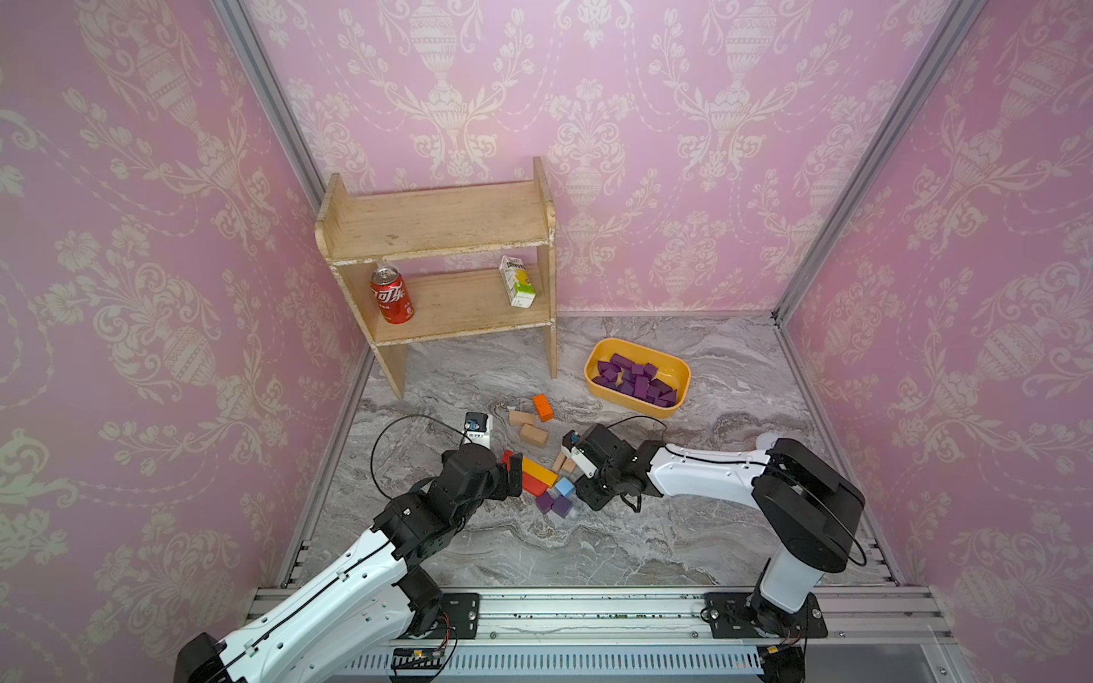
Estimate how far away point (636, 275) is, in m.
1.158
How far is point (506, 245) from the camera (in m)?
0.753
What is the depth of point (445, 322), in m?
0.919
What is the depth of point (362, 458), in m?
0.953
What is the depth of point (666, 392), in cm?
103.2
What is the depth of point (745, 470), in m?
0.514
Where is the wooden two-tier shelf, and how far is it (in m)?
(427, 264), 1.133 m
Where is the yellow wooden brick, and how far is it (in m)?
(530, 468), 0.925 m
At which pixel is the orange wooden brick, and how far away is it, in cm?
(545, 411), 100.1 cm
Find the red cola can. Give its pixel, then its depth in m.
(389, 289), 0.839 m
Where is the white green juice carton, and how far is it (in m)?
(520, 292), 0.906 m
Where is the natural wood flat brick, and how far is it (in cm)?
(533, 434), 96.0 cm
